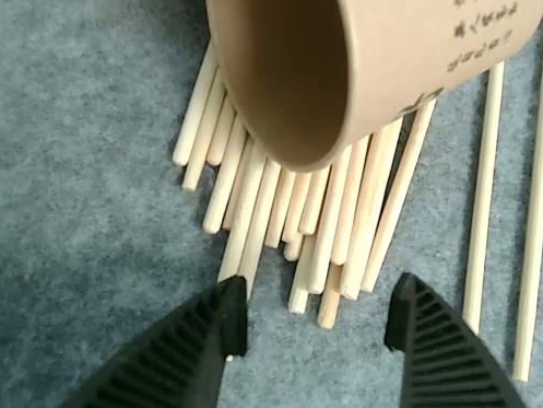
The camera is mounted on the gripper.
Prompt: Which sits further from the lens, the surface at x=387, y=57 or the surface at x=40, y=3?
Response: The surface at x=40, y=3.

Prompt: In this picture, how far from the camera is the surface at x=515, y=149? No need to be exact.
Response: 209 millimetres.

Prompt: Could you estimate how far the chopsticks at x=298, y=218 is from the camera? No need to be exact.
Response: 167 millimetres.

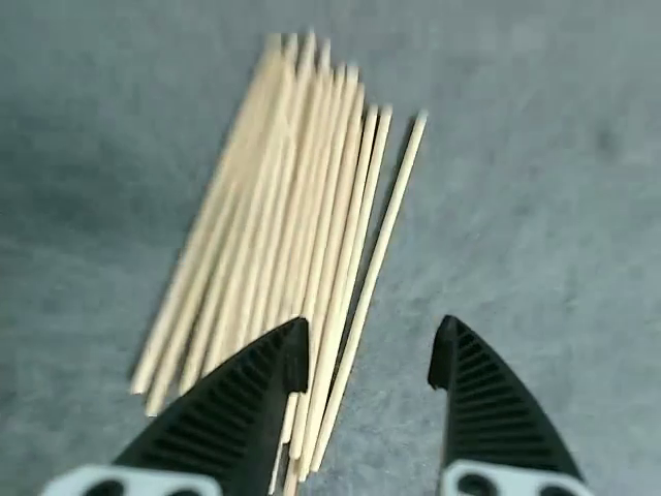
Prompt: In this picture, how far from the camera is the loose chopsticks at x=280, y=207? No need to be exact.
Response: 249 millimetres.

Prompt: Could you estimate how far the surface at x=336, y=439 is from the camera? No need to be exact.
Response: 238 millimetres.

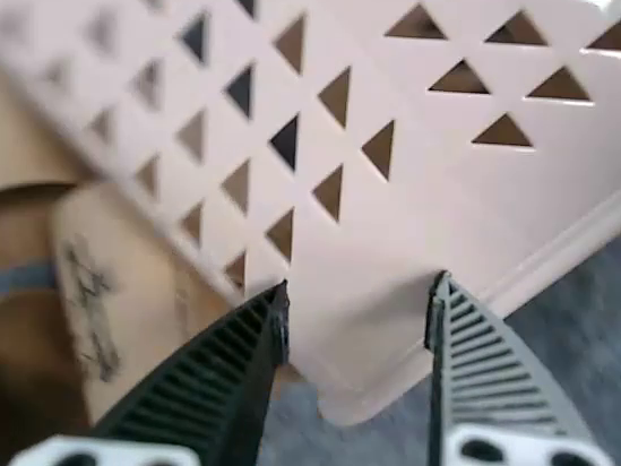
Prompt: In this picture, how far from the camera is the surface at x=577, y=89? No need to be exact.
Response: 130 millimetres.

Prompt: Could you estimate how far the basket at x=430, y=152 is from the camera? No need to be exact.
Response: 139 millimetres.

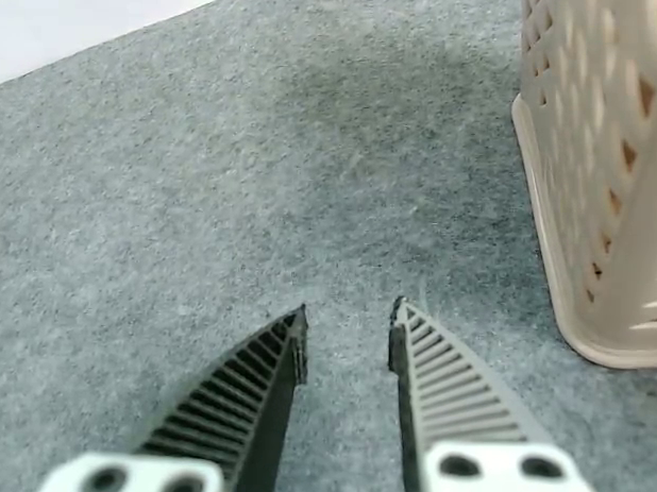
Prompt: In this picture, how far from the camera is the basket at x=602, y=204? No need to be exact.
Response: 126 millimetres.

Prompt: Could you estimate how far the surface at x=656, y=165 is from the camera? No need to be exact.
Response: 97 millimetres.

